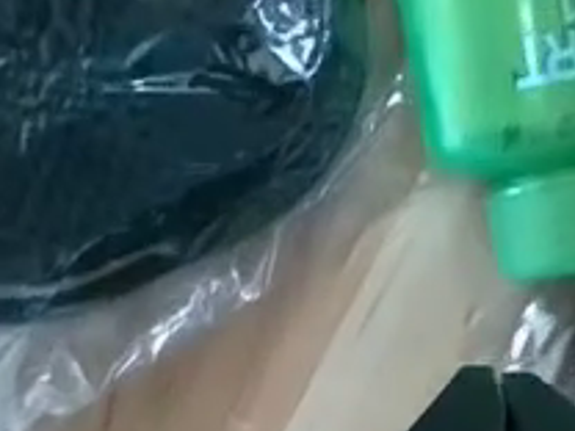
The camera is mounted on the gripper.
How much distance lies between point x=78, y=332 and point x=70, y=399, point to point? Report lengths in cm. 1.1 centimeters.
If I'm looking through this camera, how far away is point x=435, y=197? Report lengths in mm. 153 millimeters.
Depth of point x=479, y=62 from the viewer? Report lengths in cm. 13.1 centimeters.
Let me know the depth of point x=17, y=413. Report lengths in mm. 151 millimeters.
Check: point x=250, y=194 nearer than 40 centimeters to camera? Yes.
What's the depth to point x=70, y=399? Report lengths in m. 0.151 meters.
